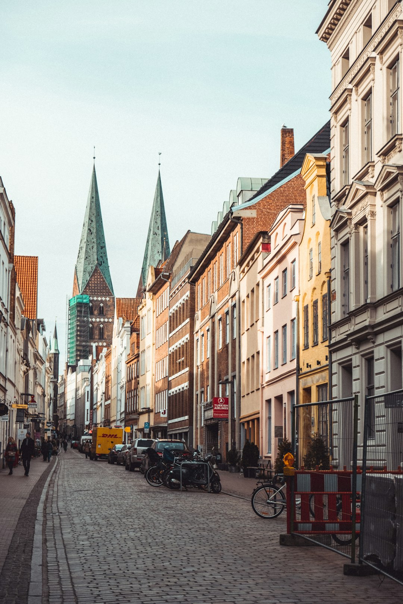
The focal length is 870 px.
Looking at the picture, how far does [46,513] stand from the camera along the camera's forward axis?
57.7 ft

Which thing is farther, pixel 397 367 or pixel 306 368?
pixel 306 368

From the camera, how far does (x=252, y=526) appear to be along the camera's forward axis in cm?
1512

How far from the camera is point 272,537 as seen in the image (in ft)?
43.8

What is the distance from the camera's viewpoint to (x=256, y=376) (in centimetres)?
3975

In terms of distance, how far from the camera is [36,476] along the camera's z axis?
3497 centimetres

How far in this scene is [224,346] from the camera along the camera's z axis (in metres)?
48.0

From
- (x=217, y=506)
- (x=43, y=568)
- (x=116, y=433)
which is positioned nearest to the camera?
(x=43, y=568)

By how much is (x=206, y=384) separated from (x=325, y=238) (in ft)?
86.9

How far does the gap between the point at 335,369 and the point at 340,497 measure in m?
14.8

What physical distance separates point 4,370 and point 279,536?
34832 mm

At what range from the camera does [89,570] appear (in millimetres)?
10000

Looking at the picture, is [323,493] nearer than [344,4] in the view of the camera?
Yes

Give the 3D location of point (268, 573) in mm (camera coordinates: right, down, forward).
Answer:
(753, 3044, 9734)

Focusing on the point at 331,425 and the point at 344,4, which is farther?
the point at 344,4

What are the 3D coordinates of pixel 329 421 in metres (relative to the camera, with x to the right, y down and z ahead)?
(1.70, 1.59, 11.61)

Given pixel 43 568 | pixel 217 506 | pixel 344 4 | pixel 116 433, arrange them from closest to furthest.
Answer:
pixel 43 568, pixel 217 506, pixel 344 4, pixel 116 433

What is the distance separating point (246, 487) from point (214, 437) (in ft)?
83.0

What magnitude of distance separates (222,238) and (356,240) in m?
23.9

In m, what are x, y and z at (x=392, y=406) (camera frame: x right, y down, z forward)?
(1.88, 1.04, 8.58)

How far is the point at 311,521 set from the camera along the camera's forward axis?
11883 mm

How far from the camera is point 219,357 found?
4950cm

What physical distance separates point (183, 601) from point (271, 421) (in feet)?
94.3
